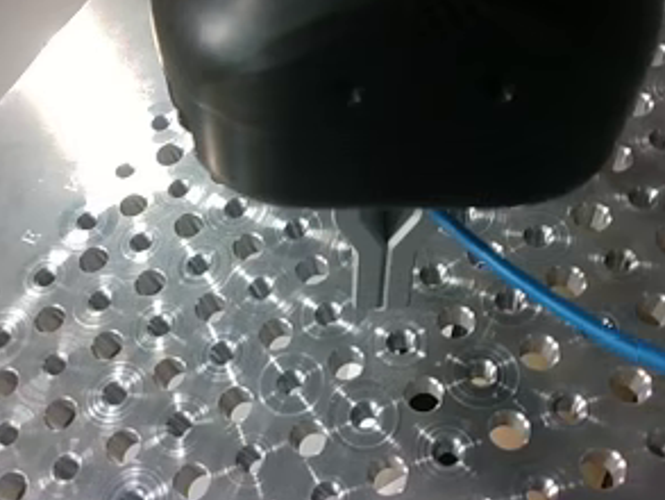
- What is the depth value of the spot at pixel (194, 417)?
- 166 millimeters
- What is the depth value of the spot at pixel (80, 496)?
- 161 millimeters
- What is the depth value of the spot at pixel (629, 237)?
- 173 millimeters
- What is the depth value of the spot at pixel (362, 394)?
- 163 millimeters
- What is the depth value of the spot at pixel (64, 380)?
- 177 millimeters
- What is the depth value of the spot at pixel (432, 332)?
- 168 millimeters
